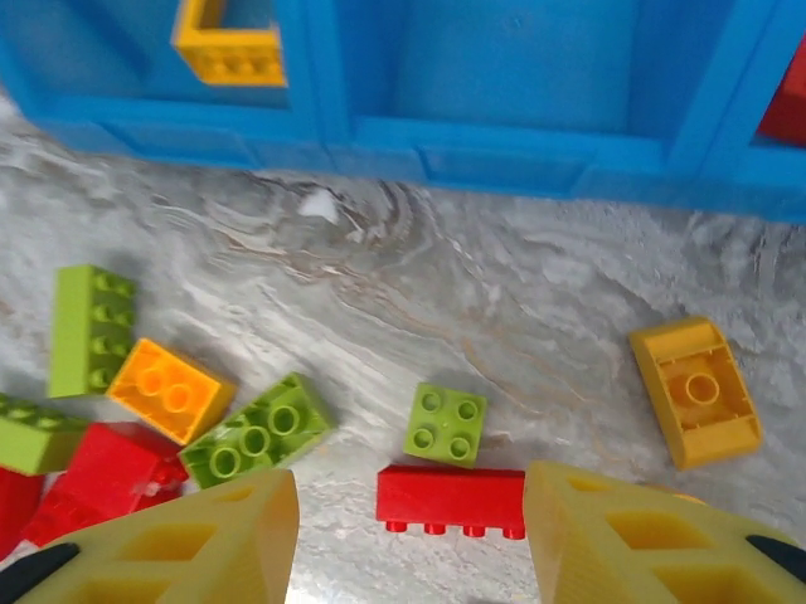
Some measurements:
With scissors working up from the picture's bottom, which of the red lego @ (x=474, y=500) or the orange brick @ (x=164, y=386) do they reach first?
The red lego
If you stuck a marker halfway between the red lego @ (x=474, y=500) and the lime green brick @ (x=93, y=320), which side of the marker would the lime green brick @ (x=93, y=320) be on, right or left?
Left
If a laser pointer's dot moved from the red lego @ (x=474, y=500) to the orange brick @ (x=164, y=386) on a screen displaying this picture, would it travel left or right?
Left
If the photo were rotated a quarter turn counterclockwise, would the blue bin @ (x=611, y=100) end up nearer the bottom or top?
Top
